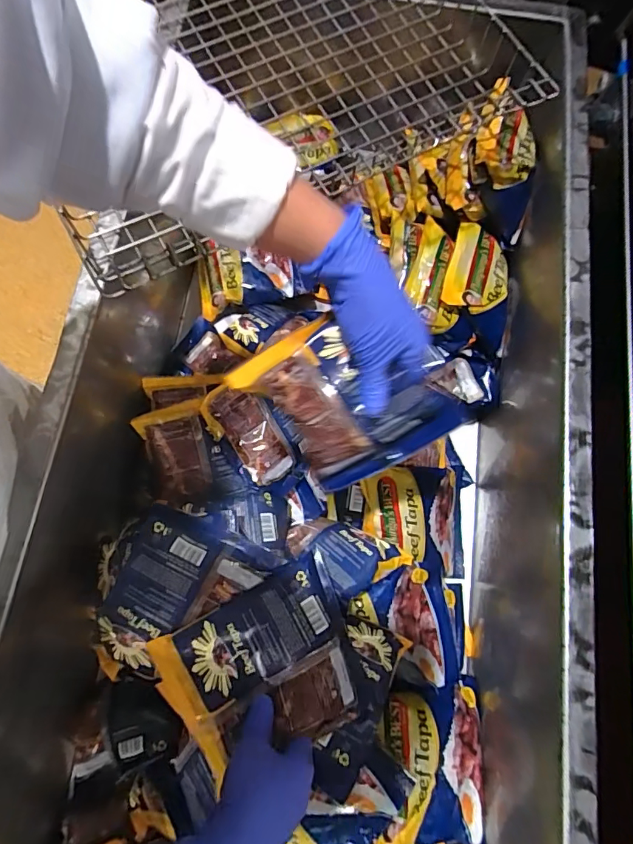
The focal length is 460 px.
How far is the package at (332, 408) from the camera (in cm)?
38.3
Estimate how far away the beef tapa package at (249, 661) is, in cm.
40.7
